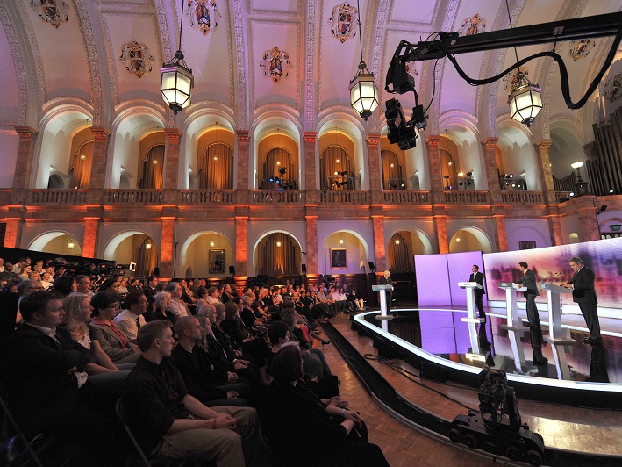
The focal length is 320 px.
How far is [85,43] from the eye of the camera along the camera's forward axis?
42.2 ft

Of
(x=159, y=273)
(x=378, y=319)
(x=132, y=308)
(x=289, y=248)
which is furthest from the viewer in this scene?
(x=289, y=248)

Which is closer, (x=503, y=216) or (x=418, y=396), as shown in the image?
(x=418, y=396)

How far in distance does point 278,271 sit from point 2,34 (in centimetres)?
1438

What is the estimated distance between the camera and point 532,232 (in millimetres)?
14430

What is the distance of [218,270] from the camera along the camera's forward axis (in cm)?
1583

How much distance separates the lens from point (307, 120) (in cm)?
1443

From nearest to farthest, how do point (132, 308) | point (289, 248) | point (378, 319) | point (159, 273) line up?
point (132, 308) < point (378, 319) < point (159, 273) < point (289, 248)

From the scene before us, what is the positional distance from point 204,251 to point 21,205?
23.1 ft

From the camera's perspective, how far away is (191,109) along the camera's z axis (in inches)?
563

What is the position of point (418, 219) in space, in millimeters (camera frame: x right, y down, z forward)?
(4840, -603, 14282)

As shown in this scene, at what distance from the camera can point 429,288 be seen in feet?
34.4

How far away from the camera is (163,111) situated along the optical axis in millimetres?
14194

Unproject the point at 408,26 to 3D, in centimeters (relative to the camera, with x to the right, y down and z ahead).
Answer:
(403, -852, 1318)

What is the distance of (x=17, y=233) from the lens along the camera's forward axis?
40.9 feet

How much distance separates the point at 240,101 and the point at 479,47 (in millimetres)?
12555

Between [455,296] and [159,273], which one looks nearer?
[455,296]

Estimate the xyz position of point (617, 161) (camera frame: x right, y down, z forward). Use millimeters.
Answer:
(14207, -3351, 14556)

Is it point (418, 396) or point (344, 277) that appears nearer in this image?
point (418, 396)

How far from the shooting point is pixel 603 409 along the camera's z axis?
306 cm

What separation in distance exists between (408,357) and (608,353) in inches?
108

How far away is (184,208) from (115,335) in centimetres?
1113

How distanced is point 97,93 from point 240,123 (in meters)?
5.83
